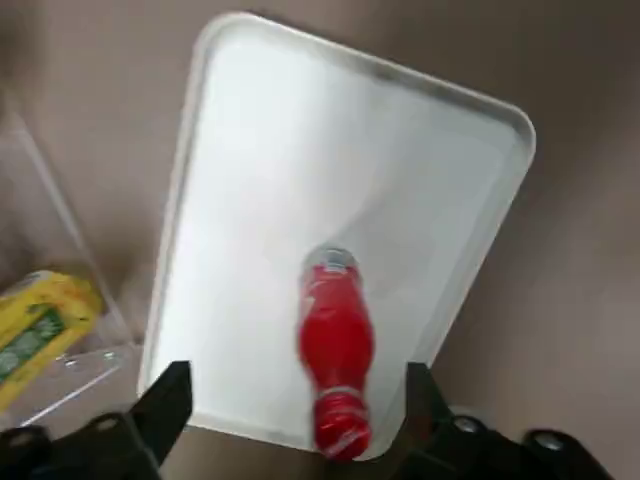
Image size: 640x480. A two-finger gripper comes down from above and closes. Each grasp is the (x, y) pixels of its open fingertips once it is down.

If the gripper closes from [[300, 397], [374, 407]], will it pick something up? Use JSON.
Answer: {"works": true}

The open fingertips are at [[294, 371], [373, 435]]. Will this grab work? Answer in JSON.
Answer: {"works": true}

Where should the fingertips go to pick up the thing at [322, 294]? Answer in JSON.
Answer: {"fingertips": [[297, 366], [383, 430]]}

